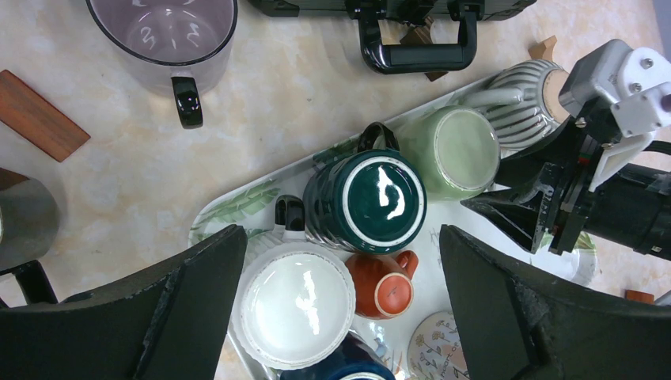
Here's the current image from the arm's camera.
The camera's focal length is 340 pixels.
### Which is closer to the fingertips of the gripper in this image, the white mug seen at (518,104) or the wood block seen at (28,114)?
the wood block

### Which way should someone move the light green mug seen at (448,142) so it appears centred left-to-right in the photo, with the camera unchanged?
left

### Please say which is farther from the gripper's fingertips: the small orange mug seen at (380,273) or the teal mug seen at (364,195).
the small orange mug

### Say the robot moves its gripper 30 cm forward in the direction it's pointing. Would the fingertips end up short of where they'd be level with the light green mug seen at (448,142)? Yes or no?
no

